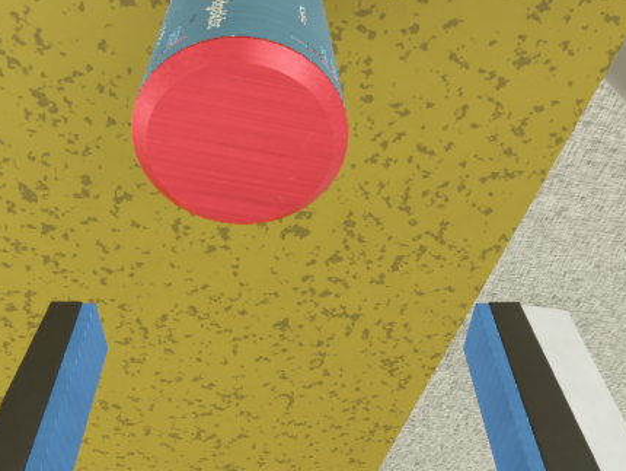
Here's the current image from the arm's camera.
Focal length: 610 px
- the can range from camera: 14 centimeters
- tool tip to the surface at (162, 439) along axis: 18 centimeters
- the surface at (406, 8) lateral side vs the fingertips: right
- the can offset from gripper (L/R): 1 centimeter left
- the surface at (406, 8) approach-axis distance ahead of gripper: 19 centimeters
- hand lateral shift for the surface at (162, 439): 10 centimeters left
